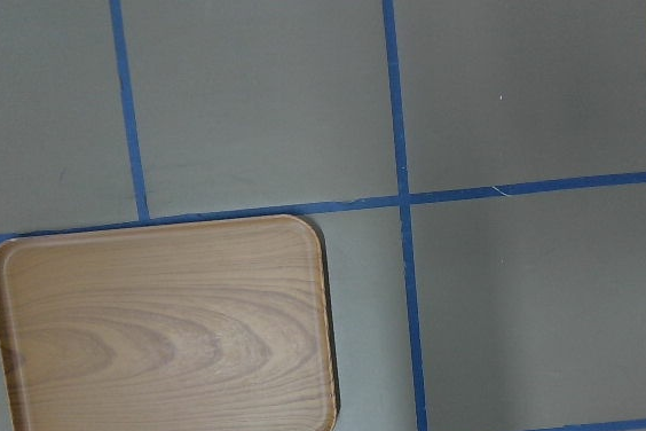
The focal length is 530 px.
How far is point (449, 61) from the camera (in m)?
0.48
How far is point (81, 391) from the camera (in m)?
0.51
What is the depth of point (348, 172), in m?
0.49
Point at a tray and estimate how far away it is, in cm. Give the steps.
Location: (160, 341)
Edges: (3, 355), (328, 328)
Span in pixels = sqrt((328 - 3)**2 + (355 - 328)**2) = 326 px
Physical span ~ 31.2 cm
Distance from the camera = focal length * physical span / span in pixels = 530 * 31.2 / 326 = 50.7 cm
